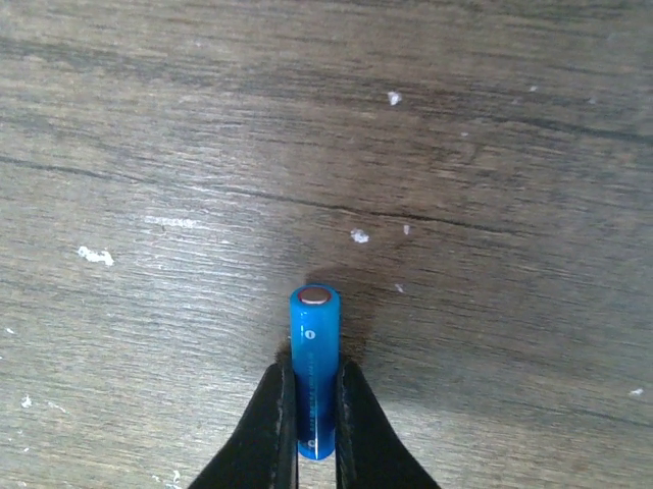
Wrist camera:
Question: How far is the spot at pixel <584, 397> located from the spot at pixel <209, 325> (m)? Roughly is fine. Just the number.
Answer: 0.09

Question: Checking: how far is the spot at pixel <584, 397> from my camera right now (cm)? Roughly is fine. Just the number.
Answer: 9

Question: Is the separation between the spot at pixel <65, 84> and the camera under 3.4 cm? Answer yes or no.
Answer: No.

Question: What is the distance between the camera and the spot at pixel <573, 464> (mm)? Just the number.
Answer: 97

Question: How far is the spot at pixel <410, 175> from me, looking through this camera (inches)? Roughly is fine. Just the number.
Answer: 3

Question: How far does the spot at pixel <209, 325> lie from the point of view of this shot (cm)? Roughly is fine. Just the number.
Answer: 9

